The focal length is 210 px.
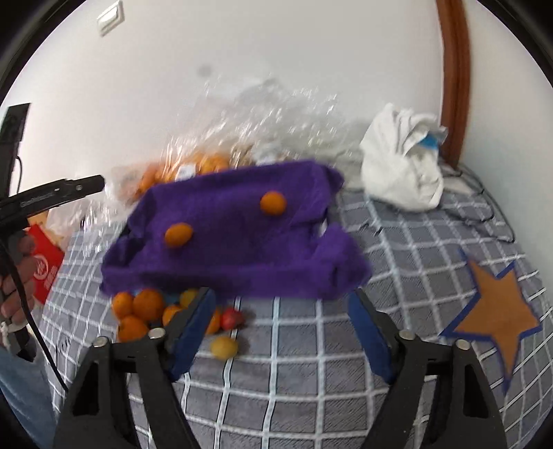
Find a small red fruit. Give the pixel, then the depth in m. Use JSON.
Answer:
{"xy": [230, 318], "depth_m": 0.190}

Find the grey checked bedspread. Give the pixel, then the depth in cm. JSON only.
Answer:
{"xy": [311, 349], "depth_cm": 17.2}

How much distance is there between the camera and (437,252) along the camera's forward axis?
212 millimetres

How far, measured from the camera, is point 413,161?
0.25 metres

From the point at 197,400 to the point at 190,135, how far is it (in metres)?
0.48

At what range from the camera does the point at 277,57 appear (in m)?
0.33

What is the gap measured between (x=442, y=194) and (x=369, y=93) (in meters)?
0.28

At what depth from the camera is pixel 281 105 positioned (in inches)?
14.46

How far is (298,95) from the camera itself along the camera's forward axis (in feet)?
1.12

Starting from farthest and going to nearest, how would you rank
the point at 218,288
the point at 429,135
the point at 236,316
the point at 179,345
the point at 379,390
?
the point at 429,135 → the point at 218,288 → the point at 236,316 → the point at 379,390 → the point at 179,345

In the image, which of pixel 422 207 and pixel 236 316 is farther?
pixel 422 207

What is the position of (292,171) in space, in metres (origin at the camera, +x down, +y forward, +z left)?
(-0.102, 0.332, -0.020)

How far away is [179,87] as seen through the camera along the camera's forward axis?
1.191 ft

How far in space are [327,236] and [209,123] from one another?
0.37m

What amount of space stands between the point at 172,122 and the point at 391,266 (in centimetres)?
54.1

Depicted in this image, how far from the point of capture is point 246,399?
14.6 centimetres

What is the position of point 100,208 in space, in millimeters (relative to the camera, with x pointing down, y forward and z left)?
(-61, 361, 417)

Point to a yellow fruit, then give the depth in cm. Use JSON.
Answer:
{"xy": [224, 347], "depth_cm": 17.2}

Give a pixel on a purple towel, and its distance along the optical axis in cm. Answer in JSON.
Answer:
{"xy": [235, 249], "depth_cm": 26.5}

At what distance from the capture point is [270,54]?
32.4 centimetres

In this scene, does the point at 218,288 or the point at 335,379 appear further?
the point at 218,288
